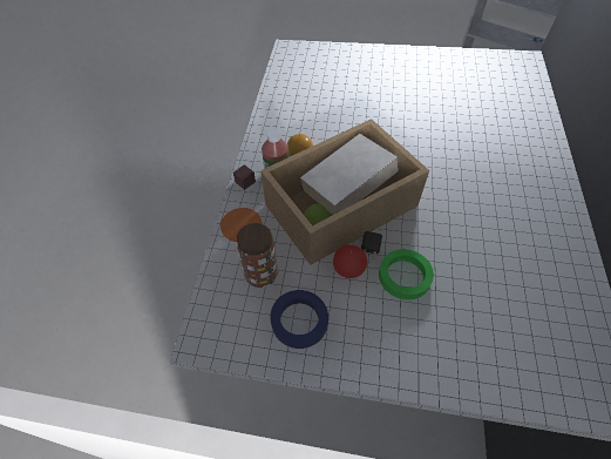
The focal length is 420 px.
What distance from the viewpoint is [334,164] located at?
933 millimetres

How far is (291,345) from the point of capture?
2.633 ft

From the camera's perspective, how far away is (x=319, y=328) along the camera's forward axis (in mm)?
809

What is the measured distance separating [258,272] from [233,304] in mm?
95

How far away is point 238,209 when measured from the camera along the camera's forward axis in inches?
39.50

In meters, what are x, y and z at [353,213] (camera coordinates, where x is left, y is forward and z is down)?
(-0.096, 0.857, -0.033)

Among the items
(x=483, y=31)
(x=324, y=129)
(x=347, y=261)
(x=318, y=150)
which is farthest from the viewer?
(x=483, y=31)

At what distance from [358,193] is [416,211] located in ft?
0.60

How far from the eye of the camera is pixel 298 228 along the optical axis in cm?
87.1

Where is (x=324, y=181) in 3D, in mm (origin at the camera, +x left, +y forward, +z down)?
(-40, 911, -103)

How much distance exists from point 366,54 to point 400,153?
1.877 feet

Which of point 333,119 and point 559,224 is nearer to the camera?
point 559,224

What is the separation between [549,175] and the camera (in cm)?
105.9

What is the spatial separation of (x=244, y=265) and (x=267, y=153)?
0.29m

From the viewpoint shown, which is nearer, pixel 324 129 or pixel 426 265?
pixel 426 265

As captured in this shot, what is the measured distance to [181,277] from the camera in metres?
1.79

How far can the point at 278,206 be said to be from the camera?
36.34 inches
